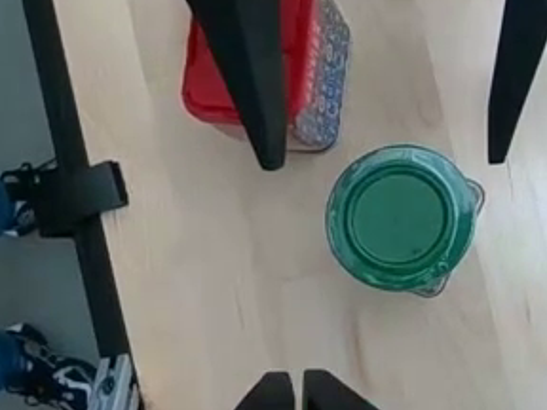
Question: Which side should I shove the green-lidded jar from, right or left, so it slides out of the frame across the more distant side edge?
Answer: right

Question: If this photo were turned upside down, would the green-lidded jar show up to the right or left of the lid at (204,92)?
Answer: left

